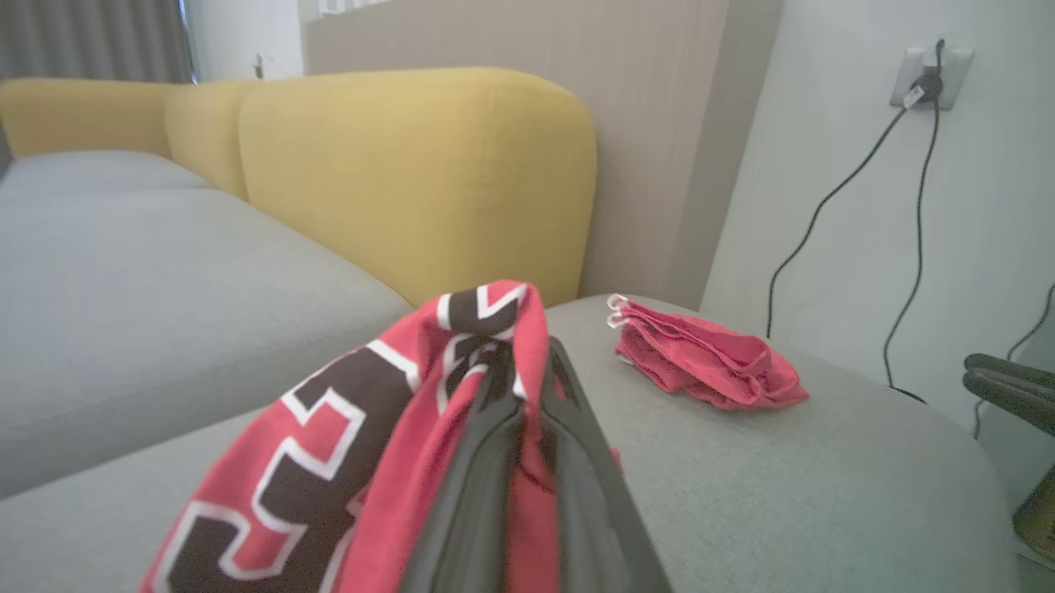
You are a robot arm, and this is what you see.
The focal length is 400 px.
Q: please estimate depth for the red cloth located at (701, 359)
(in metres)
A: 0.356 metres
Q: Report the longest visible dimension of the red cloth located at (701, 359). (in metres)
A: 0.200 metres
